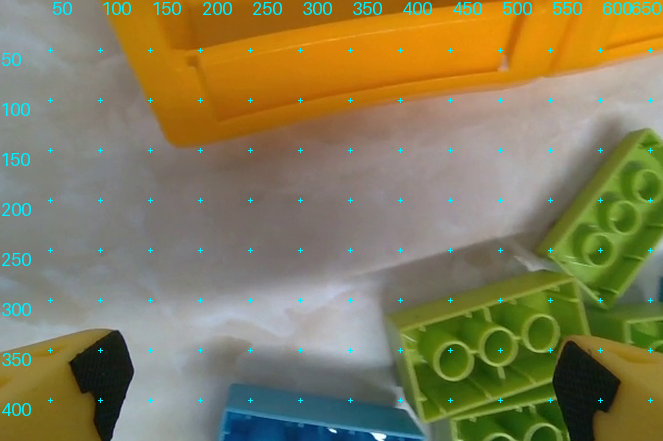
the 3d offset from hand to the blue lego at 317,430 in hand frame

0.7 cm to the left, 5.6 cm down, 2.2 cm forward.

